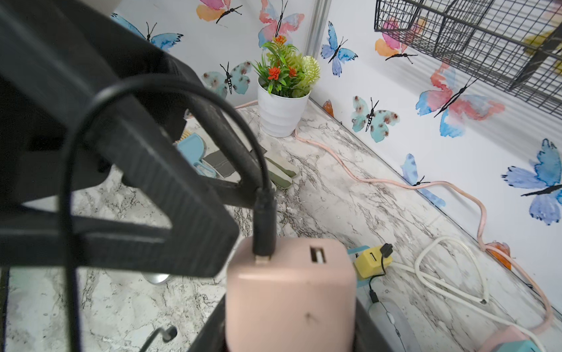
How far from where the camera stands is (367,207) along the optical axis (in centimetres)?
47.5

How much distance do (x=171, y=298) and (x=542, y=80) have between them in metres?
0.615

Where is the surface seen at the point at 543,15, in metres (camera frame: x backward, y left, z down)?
(-0.319, -0.378, -0.215)

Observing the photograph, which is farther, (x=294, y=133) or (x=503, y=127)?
(x=294, y=133)

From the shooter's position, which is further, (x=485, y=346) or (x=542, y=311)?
(x=542, y=311)

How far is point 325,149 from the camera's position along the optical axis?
0.582 meters

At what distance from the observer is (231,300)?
66mm

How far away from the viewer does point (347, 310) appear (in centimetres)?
6.5

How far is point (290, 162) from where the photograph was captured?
1.728ft

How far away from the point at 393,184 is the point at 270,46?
405 mm

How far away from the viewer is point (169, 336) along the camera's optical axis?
0.278 meters

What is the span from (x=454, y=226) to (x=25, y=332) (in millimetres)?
713

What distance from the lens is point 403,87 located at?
20.91 inches

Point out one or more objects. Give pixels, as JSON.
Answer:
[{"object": "thin black cable", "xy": [264, 218]}]

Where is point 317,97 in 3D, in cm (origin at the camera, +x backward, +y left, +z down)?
(-76.5, -12.6, -24.9)

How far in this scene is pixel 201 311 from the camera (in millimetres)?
302

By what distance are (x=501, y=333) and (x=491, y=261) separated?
0.464 ft

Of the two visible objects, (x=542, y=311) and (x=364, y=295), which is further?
(x=542, y=311)
